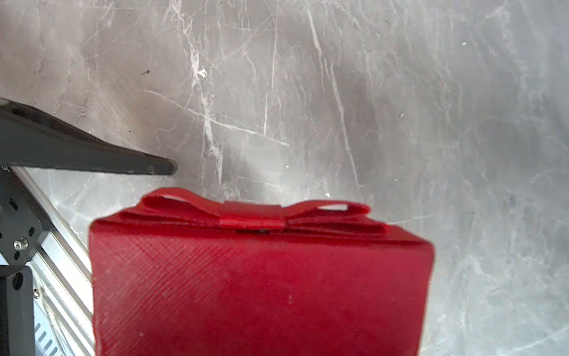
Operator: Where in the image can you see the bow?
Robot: [257, 213]
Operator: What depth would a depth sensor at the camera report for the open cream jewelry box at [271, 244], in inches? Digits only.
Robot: Not visible
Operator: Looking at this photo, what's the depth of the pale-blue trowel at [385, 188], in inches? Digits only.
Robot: Pale-blue trowel not found
